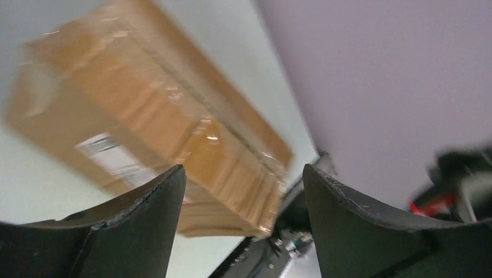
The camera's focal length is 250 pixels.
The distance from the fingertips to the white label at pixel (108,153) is 0.188 m.
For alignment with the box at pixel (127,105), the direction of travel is left.
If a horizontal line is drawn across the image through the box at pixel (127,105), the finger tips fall below it.
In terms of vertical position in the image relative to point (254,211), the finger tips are further up.
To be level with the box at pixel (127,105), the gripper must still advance 0.077 m.
